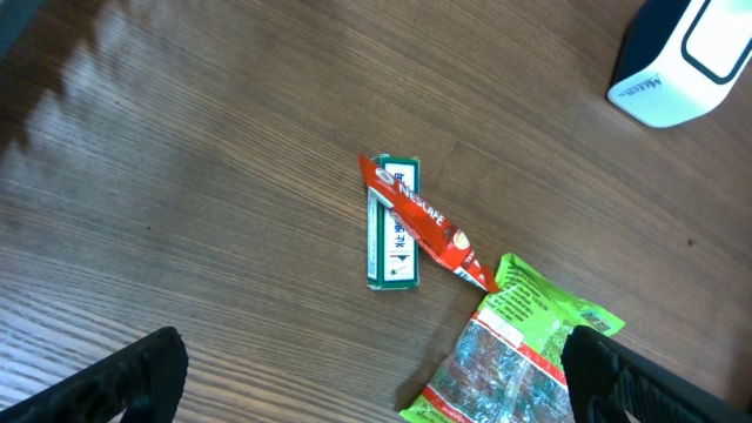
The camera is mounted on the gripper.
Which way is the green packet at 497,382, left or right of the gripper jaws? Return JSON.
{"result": "right"}
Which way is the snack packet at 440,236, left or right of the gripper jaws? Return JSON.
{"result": "right"}
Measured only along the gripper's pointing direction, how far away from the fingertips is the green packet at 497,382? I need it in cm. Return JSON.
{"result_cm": 14.7}
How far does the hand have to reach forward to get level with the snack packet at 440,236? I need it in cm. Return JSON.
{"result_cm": 17.6}
